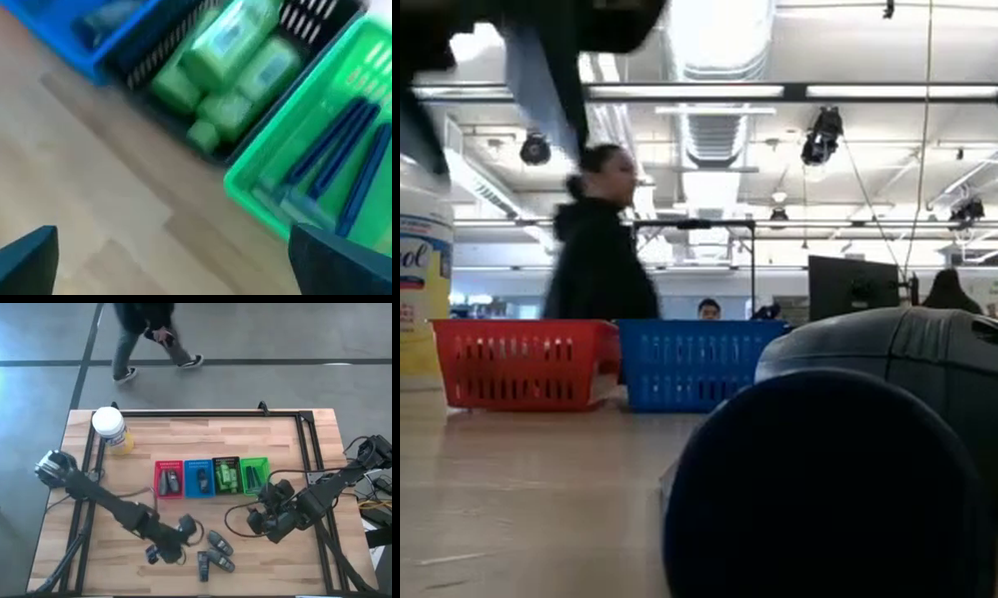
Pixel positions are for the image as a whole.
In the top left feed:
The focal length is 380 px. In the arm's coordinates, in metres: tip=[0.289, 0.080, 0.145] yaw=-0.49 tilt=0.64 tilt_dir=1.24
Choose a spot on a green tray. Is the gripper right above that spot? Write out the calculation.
Green tray: at (382, 148)
Going straight down, the gripper lands at: (191, 272)
Error right in the image: about 0.135 m
Error up in the image: about 0.083 m
Image right, in the arm's axes = (cos(yaw), sin(yaw)) = (cos(-0.49), sin(-0.49)) = (0.882, -0.471)
Image up, in the arm's axes = (-sin(yaw), cos(yaw)) = (0.471, 0.882)
Move = error right * image right + error up * image up = 0.135 * (0.882, -0.471) + 0.083 * (0.471, 0.882) = (0.158, 0.010) m
Goal = tip + move = (0.289, 0.080) + (0.158, 0.010) = (0.447, 0.090) m
Length of the move = sqrt(0.158^2 + 0.010^2) = 0.158 m
Lined up (within 0.02 m)? 0.158 >= 0.02, so no
